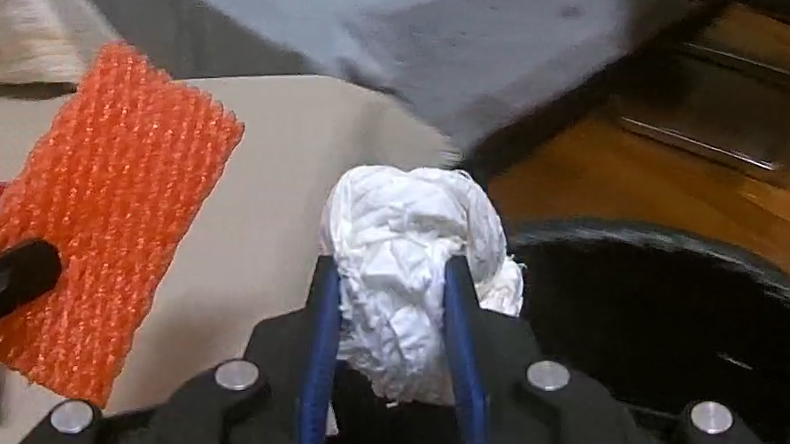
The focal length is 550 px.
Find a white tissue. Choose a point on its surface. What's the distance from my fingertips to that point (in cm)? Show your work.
Where the fingertips would meet: at (396, 292), depth ≈ 12.9 cm
White tissue: at (391, 227), depth ≈ 11.8 cm
Ahead = object depth − fingertip depth = 11.8 − 12.9 = -1.1 cm
Right of the fingertips ≈ -0.1 cm
Down from the fingertips ≈ -1.8 cm
Distance = √(ahead² + right² + down²) = √((-1.1)² + (-0.1)² + (-1.8)²) = 2.1 cm
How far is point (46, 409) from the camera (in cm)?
24.1
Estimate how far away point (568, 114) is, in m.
1.238
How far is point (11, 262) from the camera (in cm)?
13.2
